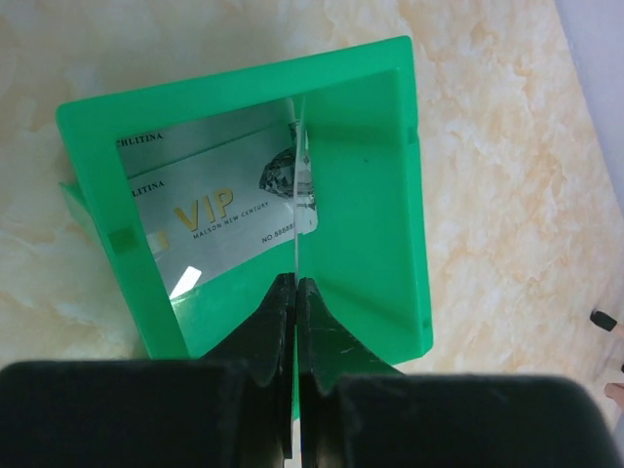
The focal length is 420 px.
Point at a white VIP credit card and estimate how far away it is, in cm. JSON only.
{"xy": [214, 200], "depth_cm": 18.1}
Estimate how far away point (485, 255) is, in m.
0.367
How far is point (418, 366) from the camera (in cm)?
34.7
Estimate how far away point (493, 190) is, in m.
0.352
